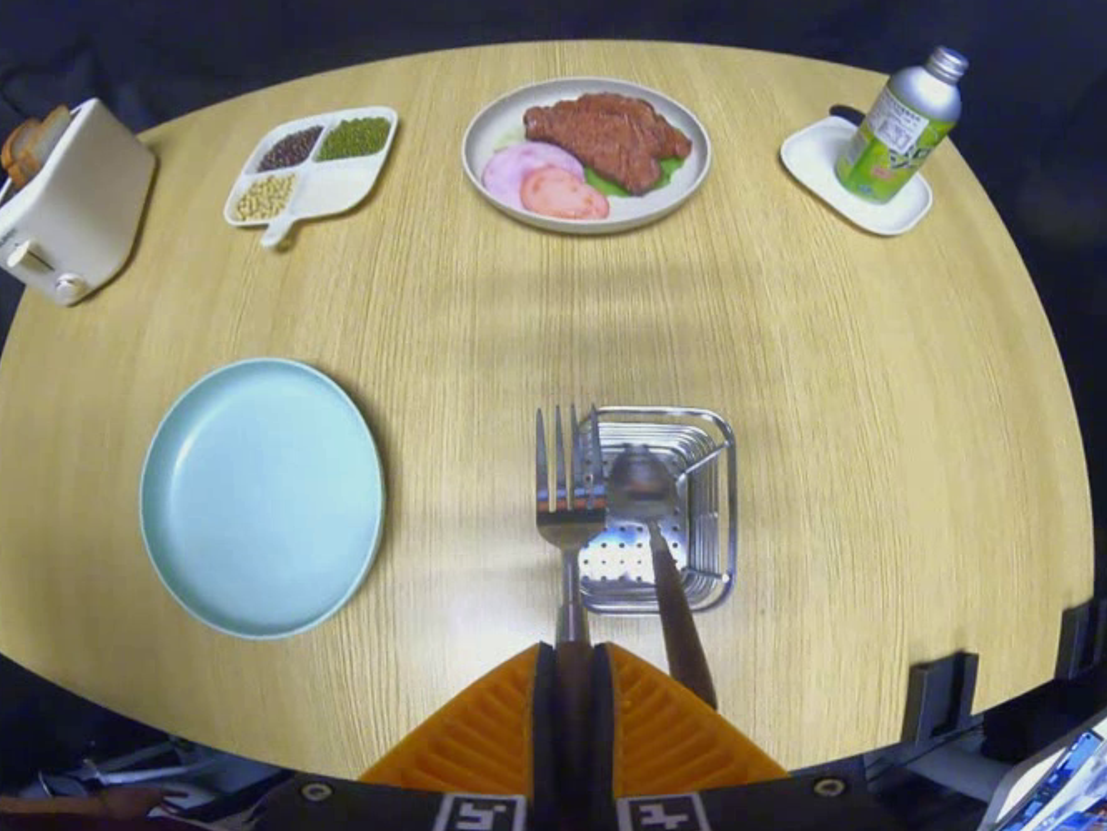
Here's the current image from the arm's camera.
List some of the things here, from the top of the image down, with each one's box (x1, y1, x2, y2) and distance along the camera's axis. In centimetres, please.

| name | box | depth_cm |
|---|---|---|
| green bottle | [834, 47, 967, 203] | 25.8 |
| plate of food | [463, 77, 711, 233] | 39.5 |
| white divided dish | [463, 77, 711, 233] | 40.5 |
| brown meat | [524, 93, 691, 195] | 37.8 |
| plate of food | [223, 105, 398, 250] | 39.3 |
| white divided dish | [223, 107, 398, 250] | 38.9 |
| white divided dish | [781, 117, 934, 236] | 40.5 |
| light blue plate | [140, 358, 383, 639] | 32.7 |
| metal wire basket | [579, 406, 737, 615] | 29.6 |

